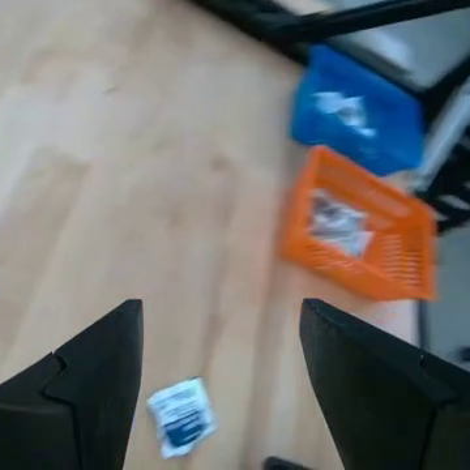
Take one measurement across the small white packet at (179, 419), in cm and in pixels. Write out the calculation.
True span: about 4.4 cm
Edges: (157, 426), (211, 410)
Apparent span = sqrt((211 - 157)^2 + (426 - 410)^2) = 56 px
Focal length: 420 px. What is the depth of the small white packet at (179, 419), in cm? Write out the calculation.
Depth = focal length * true span / apparent span = 420 * 4.4 / 56 = 33.0 cm
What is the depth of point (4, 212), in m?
0.325
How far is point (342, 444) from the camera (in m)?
0.084
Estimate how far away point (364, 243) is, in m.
0.440
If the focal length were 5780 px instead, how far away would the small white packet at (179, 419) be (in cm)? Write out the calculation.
Depth = focal length * true span / apparent span = 5780 * 4.4 / 56 = 454.1 cm
